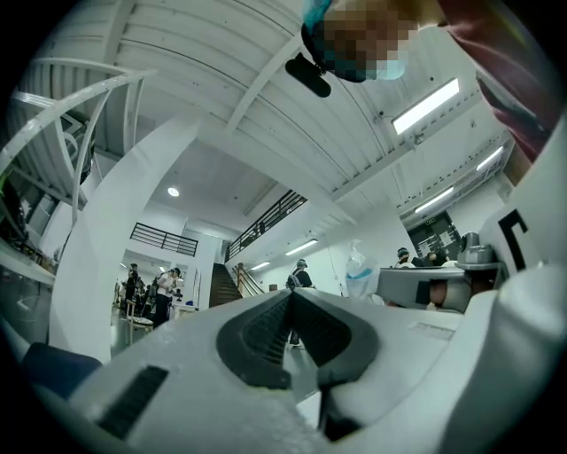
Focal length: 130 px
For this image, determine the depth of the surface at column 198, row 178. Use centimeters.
454.7 cm
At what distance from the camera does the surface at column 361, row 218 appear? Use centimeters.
310.2 cm
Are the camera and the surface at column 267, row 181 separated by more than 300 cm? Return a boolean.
true
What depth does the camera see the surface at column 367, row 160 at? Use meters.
1.854 m
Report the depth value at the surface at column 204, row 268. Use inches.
96.2 in
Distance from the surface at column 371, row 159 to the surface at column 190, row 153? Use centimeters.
522.5 cm
